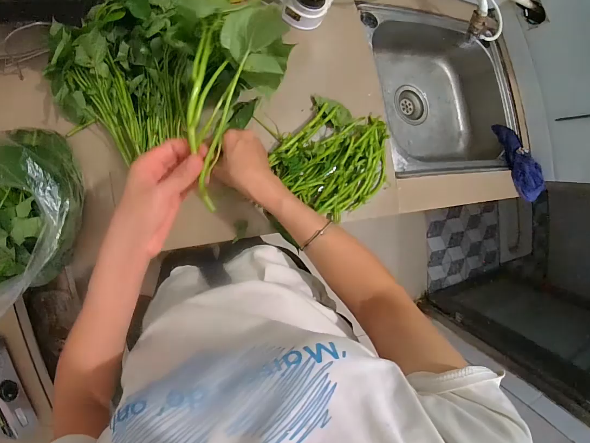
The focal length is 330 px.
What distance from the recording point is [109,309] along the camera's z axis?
11.05 inches

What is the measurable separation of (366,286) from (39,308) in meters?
1.014

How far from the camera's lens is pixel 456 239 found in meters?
1.682

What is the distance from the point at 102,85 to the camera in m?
0.424

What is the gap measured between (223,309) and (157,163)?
16.0cm

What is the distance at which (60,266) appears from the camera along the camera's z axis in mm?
431

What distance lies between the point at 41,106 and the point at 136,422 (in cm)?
56.6

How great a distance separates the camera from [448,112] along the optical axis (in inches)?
33.49

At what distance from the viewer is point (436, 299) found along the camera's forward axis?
150.7cm

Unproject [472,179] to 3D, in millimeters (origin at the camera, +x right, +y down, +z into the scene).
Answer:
(558, -136, 927)

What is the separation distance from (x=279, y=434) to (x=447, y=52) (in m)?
0.998

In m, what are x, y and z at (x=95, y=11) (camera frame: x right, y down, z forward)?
(-0.279, -0.334, 0.367)

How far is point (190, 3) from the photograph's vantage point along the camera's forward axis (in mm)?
309

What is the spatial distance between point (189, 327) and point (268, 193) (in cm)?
19.8

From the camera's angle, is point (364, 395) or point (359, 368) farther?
point (359, 368)

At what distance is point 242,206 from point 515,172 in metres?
0.654

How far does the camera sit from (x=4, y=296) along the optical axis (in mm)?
286

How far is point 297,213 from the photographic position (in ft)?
1.406

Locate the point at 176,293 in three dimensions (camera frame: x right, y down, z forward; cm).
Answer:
(-15.1, 9.3, 40.1)
